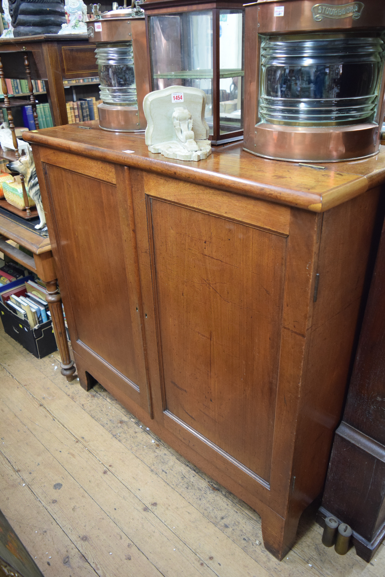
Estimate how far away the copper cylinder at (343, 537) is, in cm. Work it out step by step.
Endpoints: (346, 523), (340, 554)
Actual size ~ 9.4 cm
Size in the image = sqrt((346 - 340)**2 + (554 - 523)**2) = 32 px
Focal length ~ 440 px
Distance = focal length * actual size / size in the image = 440 * 9.4 / 32 = 129.2 cm
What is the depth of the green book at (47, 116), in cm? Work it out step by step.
Endpoints: (45, 103), (50, 127)
Actual size ~ 18.9 cm
Size in the image = sqrt((50 - 45)**2 + (127 - 103)**2) = 25 px
Distance = focal length * actual size / size in the image = 440 * 18.9 / 25 = 332.6 cm
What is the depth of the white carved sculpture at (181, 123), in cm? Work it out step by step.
Endpoints: (176, 85), (176, 159)
Actual size ~ 18.9 cm
Size in the image = 159 - 85 = 74 px
Distance = focal length * actual size / size in the image = 440 * 18.9 / 74 = 112.4 cm
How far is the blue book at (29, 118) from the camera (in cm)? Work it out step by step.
Endpoints: (25, 106), (30, 130)
Actual size ~ 19.6 cm
Size in the image = sqrt((30 - 25)**2 + (130 - 106)**2) = 25 px
Distance = focal length * actual size / size in the image = 440 * 19.6 / 25 = 345.0 cm
